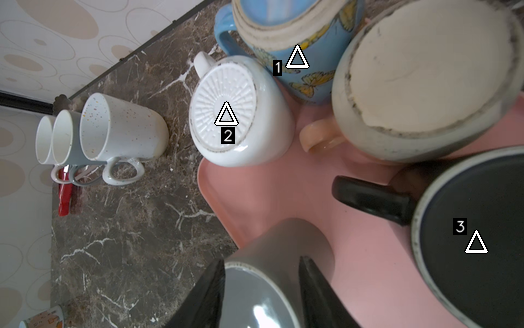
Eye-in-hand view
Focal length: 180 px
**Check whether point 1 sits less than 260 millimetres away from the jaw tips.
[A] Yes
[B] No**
A

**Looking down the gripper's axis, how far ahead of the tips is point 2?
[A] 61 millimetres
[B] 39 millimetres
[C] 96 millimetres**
C

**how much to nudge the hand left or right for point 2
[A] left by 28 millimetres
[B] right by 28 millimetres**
A

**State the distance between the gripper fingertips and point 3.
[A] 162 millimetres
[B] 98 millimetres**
B

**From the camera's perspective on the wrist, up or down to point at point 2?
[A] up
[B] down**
A

